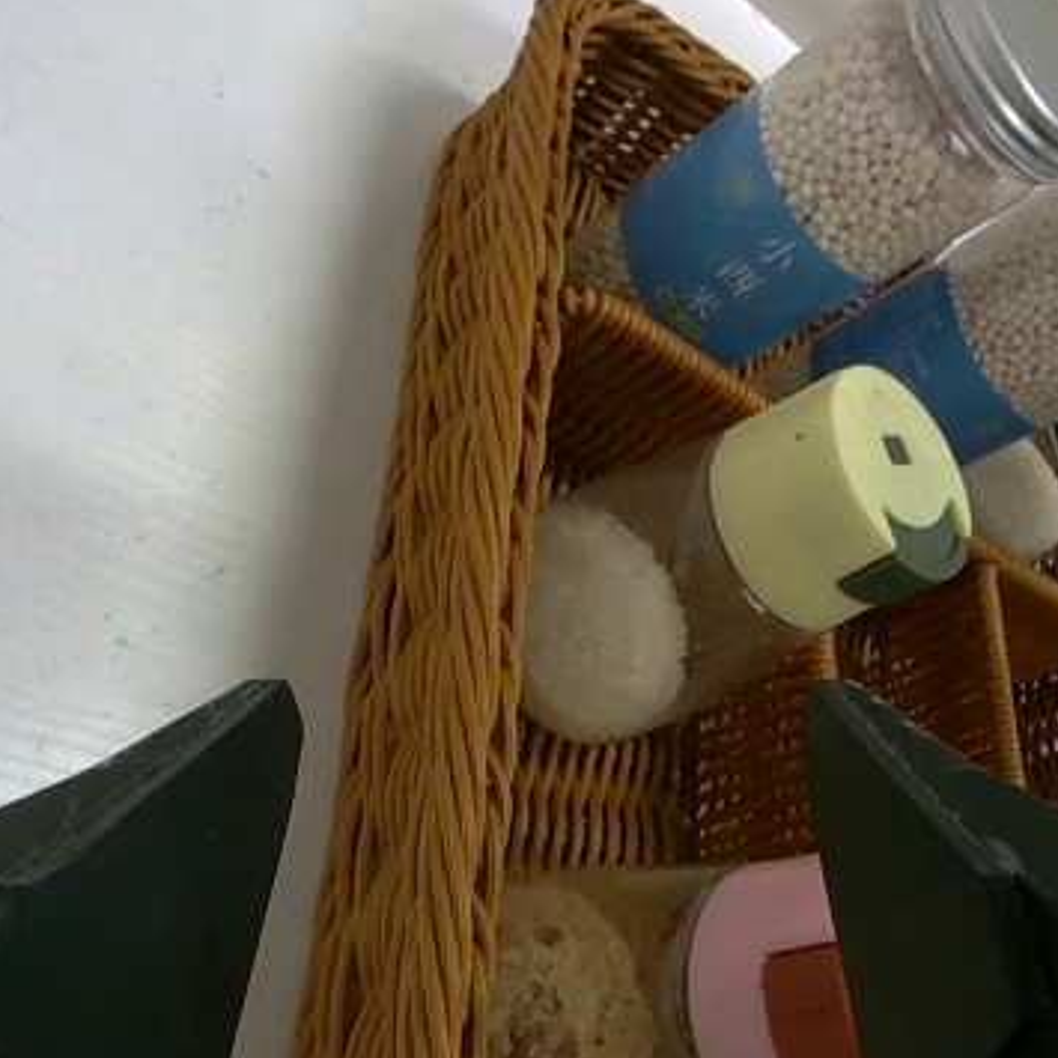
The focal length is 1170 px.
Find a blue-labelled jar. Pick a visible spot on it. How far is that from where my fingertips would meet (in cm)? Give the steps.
Where the fingertips would meet: at (546, 706), depth ~ 14.9 cm
Blue-labelled jar: at (952, 96), depth ~ 24.6 cm
Forward = object depth - fingertip depth = 24.6 - 14.9 = 9.7 cm
Right of the fingertips ~ 8.3 cm
Down from the fingertips ~ -11.9 cm
Distance = sqrt(forward**2 + right**2 + down**2) = sqrt(9.7**2 + 8.3**2 + (-11.9)**2) = 17.5 cm
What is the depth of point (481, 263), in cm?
28.8
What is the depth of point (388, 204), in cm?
33.1
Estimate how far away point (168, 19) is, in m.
0.302
